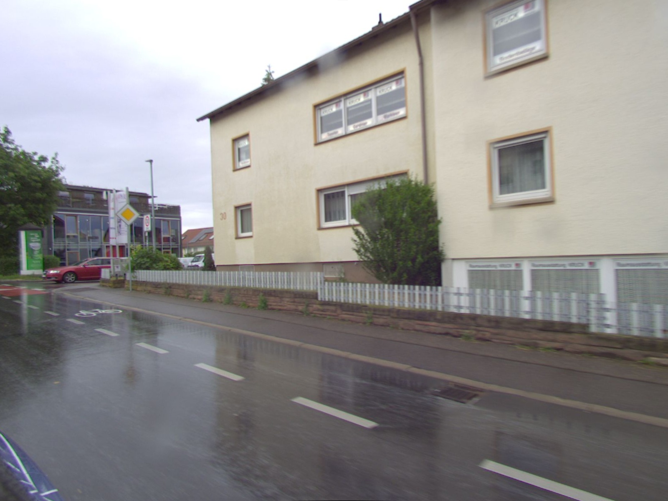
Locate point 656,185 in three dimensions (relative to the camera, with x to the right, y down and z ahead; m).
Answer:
(5.51, -1.08, 6.96)

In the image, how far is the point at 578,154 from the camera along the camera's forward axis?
25.5 feet

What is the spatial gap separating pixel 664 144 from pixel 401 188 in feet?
17.5

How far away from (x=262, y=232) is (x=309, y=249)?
277 centimetres

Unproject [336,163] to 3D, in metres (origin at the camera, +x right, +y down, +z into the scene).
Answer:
(0.09, -2.75, 13.51)

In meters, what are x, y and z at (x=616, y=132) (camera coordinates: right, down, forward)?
(5.06, -2.06, 7.33)

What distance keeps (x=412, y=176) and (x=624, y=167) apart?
17.0ft

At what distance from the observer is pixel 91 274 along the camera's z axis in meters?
24.4

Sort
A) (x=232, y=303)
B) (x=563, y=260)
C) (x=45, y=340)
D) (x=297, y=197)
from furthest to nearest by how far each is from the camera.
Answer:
1. (x=45, y=340)
2. (x=297, y=197)
3. (x=232, y=303)
4. (x=563, y=260)

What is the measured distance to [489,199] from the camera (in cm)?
898

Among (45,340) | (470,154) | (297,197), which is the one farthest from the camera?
(45,340)

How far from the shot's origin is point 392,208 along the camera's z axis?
1076 centimetres

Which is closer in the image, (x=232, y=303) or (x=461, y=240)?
(x=461, y=240)

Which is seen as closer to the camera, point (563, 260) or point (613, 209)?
point (613, 209)

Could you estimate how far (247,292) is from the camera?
10.4 metres

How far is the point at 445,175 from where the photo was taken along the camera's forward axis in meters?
9.72

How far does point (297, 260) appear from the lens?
14.9 metres

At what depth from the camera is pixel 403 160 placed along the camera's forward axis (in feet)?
38.4

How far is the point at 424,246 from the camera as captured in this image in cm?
978

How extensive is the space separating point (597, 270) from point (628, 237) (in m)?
0.80

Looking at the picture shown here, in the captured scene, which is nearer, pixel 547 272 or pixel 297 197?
pixel 547 272

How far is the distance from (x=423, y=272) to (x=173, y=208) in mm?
48661

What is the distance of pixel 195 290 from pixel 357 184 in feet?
19.0
